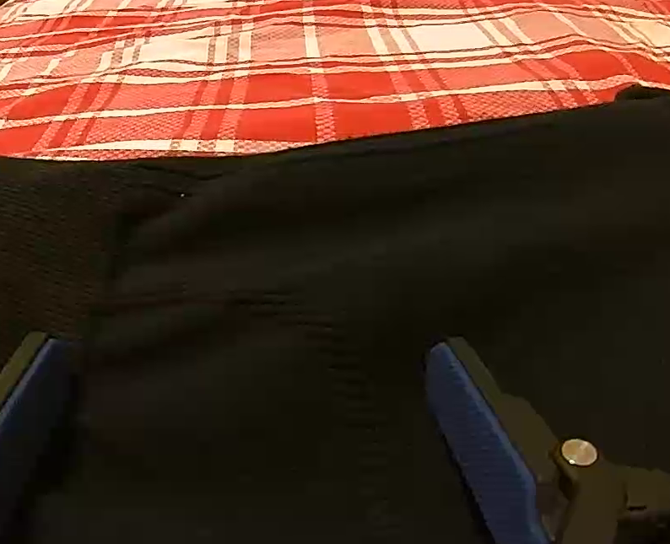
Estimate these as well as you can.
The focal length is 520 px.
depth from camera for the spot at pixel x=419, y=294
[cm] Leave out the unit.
12.8
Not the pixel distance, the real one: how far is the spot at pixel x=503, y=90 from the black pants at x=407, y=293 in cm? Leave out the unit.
14.1
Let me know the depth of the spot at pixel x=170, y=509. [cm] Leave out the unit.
9.4
